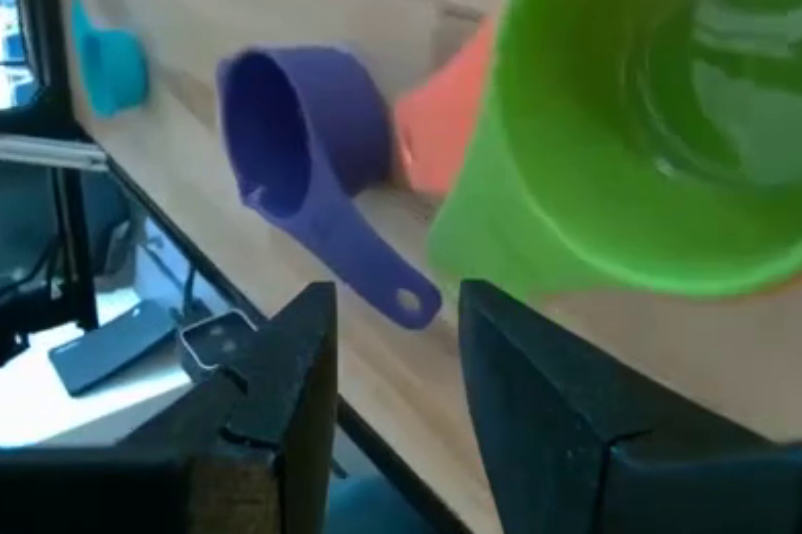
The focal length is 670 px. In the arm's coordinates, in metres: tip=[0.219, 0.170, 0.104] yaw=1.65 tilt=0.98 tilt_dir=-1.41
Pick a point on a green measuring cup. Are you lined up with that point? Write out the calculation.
Green measuring cup: pixel (682, 154)
Spot straight below the gripper: (740, 169)
Error right in the image ≈ -0.014 m
Error up in the image ≈ 0.000 m
Image right, in the arm's axes = (cos(yaw), sin(yaw)) = (cos(1.65), sin(1.65)) = (-0.079, 0.997)
Image up, in the arm's axes = (-sin(yaw), cos(yaw)) = (-0.997, -0.079)
Move = error right × image right + error up × image up = -0.014 × (-0.079, 0.997) + 0.000 × (-0.997, -0.079) = (0.001, -0.014) m
Goal = tip + move = (0.219, 0.170) + (0.001, -0.014) = (0.220, 0.156) m
Length of the move = √(0.001² + (-0.014)²) = 0.014 m
Lined up (within 0.02 m)? 0.014 < 0.02, so yes
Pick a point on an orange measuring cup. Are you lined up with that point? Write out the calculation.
Orange measuring cup: pixel (436, 111)
Spot straight below the gripper: (740, 169)
Error right in the image ≈ -0.068 m
Error up in the image ≈ 0.004 m
Image right, in the arm's axes = (cos(yaw), sin(yaw)) = (cos(1.65), sin(1.65)) = (-0.079, 0.997)
Image up, in the arm's axes = (-sin(yaw), cos(yaw)) = (-0.997, -0.079)
Move = error right × image right + error up × image up = -0.068 × (-0.079, 0.997) + 0.004 × (-0.997, -0.079) = (0.001, -0.068) m
Goal = tip + move = (0.219, 0.170) + (0.001, -0.068) = (0.220, 0.102) m
Length of the move = √(0.001² + (-0.068)²) = 0.068 m
Lined up (within 0.02 m)? 0.068 ≥ 0.02, so no
